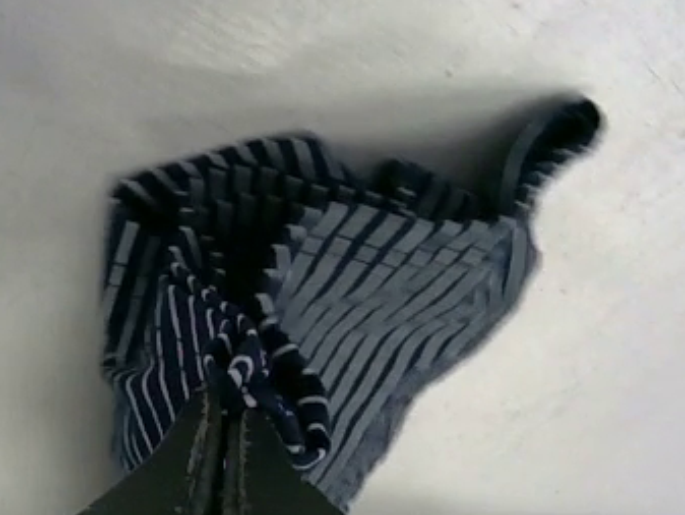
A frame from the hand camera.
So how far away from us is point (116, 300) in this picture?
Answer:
Depth: 20.0 centimetres.
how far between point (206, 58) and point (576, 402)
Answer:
Roughly 28.3 centimetres.
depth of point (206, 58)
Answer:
Point (206, 58) sits about 17.0 centimetres away.
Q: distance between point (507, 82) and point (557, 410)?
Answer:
Somewhere around 22.1 centimetres.
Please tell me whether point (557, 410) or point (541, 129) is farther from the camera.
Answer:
Point (557, 410), by depth.
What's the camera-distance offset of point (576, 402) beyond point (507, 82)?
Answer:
Looks like 17.7 centimetres.
